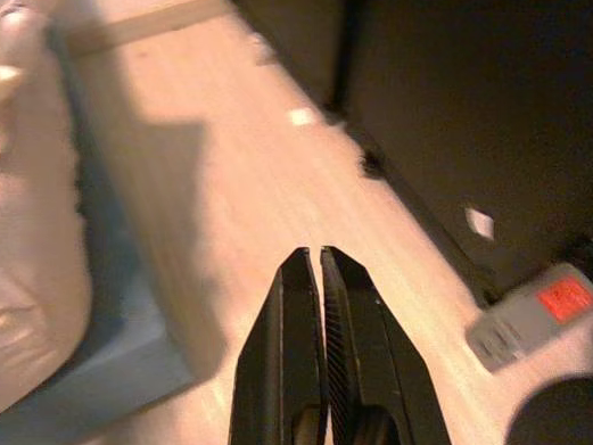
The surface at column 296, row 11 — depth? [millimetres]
830 mm
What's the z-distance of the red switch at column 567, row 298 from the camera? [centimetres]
67.6 cm
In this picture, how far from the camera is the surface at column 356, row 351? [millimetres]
75 mm
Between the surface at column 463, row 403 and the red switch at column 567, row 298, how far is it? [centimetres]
21.2 cm
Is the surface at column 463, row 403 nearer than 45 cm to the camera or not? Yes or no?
no
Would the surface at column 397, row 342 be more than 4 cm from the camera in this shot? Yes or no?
yes
